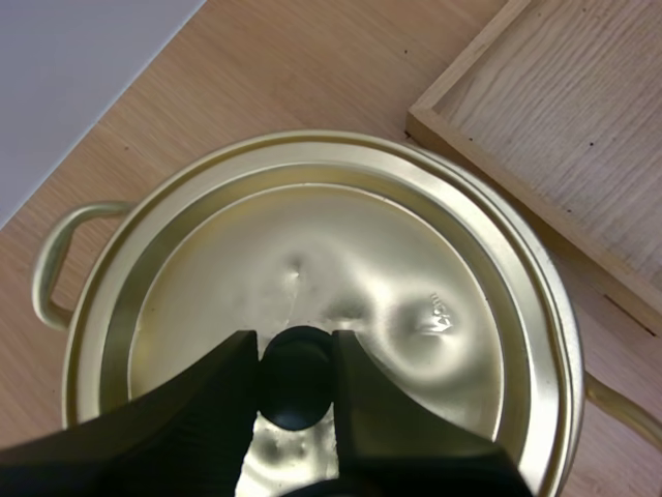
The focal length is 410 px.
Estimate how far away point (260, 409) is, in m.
0.119
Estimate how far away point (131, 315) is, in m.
0.149
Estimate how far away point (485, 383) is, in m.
0.136
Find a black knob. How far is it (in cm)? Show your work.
Location: (297, 382)
Endpoints: (296, 326), (296, 431)
Size in the image = 431 - 326 = 105 px
Real size ~ 3.0 cm
Distance from the camera = focal length * real size / size in the image = 410 * 3.0 / 105 = 11.7 cm
